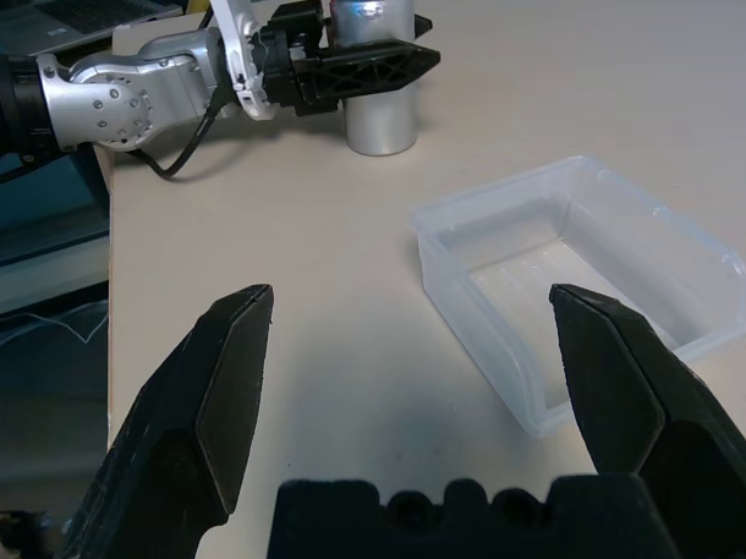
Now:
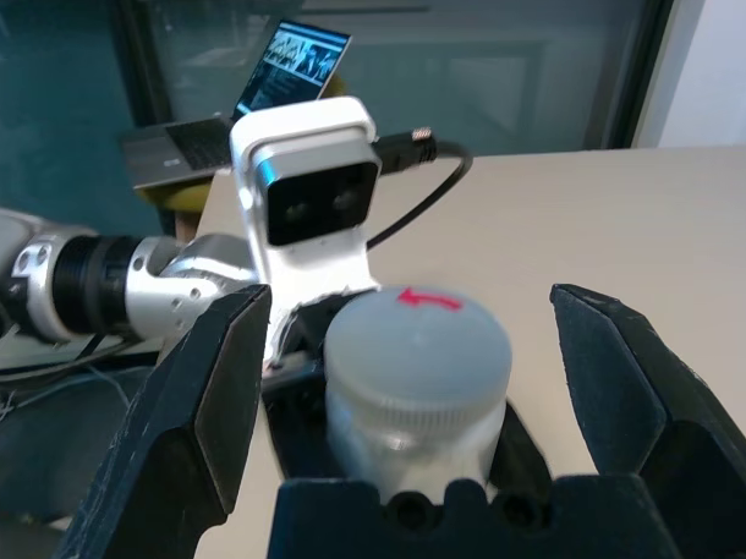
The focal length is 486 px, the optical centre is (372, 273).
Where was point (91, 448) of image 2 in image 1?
[59, 389]
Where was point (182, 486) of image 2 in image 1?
on the gripper
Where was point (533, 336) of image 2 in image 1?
[491, 92]
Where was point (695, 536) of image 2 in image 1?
on the gripper
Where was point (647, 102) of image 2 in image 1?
out of view
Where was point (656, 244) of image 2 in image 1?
[585, 10]
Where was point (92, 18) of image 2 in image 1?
out of view
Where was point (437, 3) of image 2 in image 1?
out of view
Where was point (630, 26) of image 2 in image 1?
out of view
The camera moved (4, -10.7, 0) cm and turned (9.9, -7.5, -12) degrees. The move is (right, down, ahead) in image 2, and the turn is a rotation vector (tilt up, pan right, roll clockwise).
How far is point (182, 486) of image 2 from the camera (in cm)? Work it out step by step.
Match in image 1: it moves with the camera, so can't triangulate
Depth ≈ 7.8 cm
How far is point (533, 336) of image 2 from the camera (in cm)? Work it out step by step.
Match in image 1: (491, 92)
Lens distortion: small
Without the rotation = (491, 92) rotated by (-9.9, 7.5, 12) degrees = (581, 211)
Shift in y = 211 - 336 = -125 px
Pixels from centre = 211 - 273 = -62 px
Depth = (focal length × move down - pixels from centre × move ahead) / shift = (486 × (-10.7) - (-62) × 0) / (-125) = (-5200.2 - 0) / (-125) = -5200.2 / (-125) = 41.6 cm
